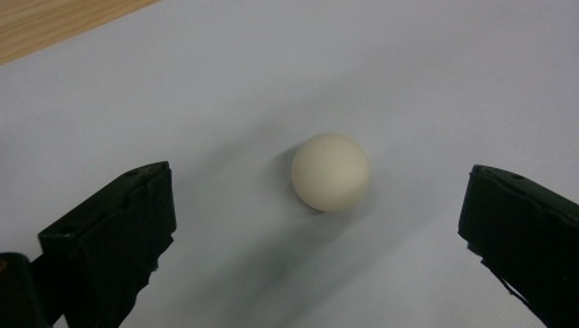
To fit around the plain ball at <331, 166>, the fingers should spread 0.038 meters.
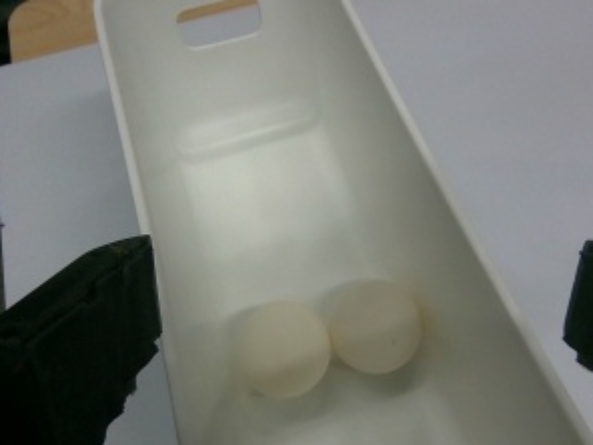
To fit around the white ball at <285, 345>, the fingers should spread 0.038 meters.
